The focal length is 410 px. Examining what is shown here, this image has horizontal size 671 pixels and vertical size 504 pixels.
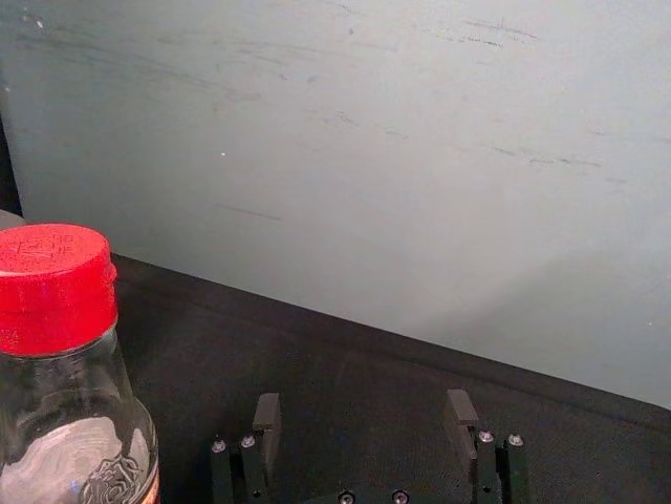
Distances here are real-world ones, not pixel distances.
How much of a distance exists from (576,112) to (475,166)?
0.457ft

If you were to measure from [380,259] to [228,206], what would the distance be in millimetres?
273

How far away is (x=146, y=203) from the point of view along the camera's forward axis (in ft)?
2.421

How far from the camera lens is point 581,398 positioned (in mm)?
340

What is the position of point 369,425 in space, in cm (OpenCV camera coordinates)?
(2.4, 12.0, 28.6)

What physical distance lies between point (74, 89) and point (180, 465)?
2.238 feet

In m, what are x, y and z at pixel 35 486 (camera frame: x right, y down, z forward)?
(-0.085, 0.066, 0.117)

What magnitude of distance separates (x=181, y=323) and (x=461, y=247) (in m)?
0.447

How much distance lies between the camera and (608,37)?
49.4cm

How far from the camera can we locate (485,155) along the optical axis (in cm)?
58.0

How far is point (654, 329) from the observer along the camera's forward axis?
2.060 feet

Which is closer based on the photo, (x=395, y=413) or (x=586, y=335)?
(x=395, y=413)

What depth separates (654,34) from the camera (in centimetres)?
48.3

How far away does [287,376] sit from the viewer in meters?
0.313

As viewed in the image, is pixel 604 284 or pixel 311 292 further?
pixel 311 292

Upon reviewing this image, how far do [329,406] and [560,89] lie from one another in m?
0.493

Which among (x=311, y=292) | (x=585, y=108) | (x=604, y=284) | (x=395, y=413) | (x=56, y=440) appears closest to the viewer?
(x=56, y=440)

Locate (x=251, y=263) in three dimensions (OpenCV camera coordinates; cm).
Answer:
(-15.0, 1.8, 74.1)

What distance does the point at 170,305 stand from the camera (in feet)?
1.196

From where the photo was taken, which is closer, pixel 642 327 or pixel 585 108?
pixel 585 108

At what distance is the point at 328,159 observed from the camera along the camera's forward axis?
63.2 cm

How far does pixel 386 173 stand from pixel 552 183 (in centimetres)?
23.3

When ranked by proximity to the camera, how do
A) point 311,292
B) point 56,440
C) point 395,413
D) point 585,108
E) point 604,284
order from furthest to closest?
point 311,292
point 604,284
point 585,108
point 395,413
point 56,440
